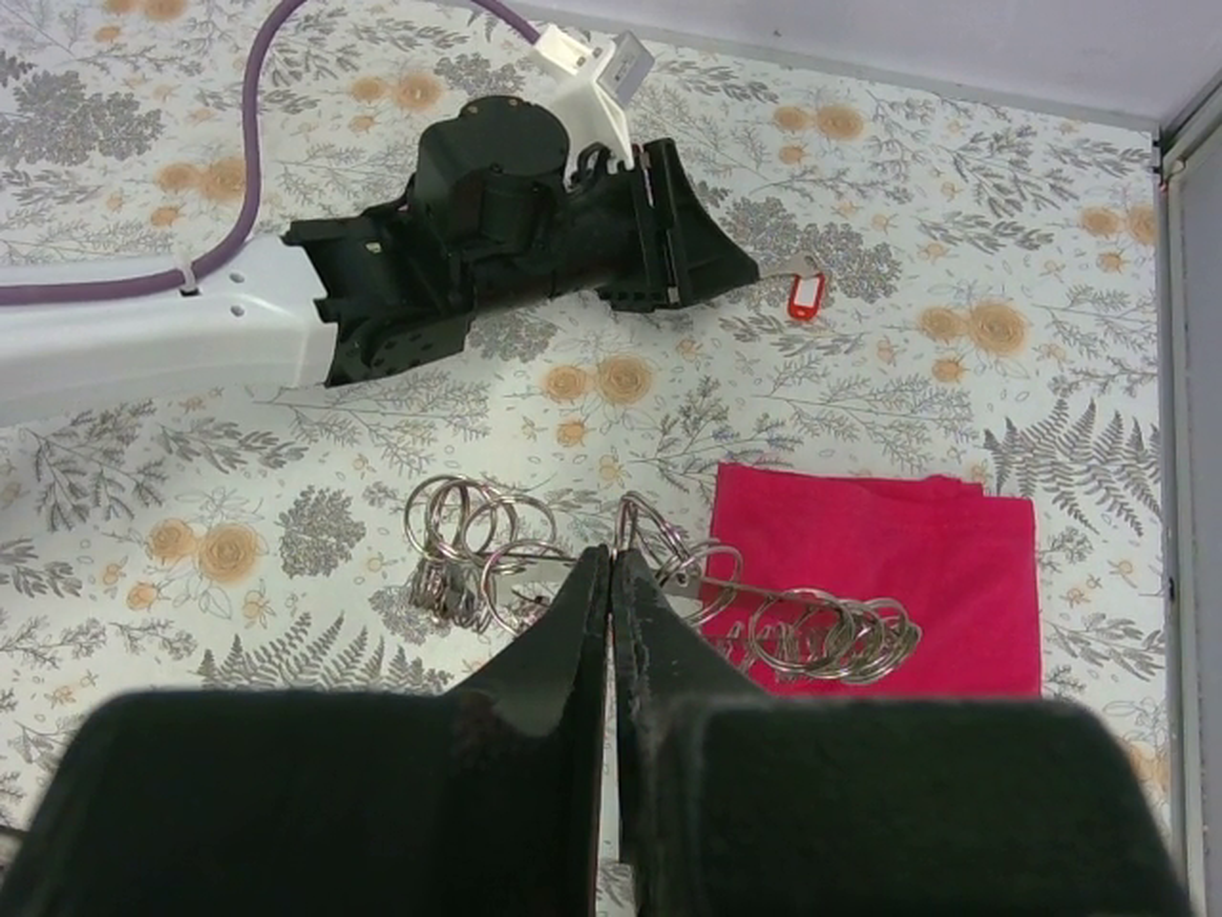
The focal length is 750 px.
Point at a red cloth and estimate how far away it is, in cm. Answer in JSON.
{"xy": [936, 545], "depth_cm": 47.2}
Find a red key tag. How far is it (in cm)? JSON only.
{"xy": [808, 287], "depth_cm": 56.1}
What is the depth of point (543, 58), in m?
0.438
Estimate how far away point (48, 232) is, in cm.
57.9
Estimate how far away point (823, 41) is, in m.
0.656
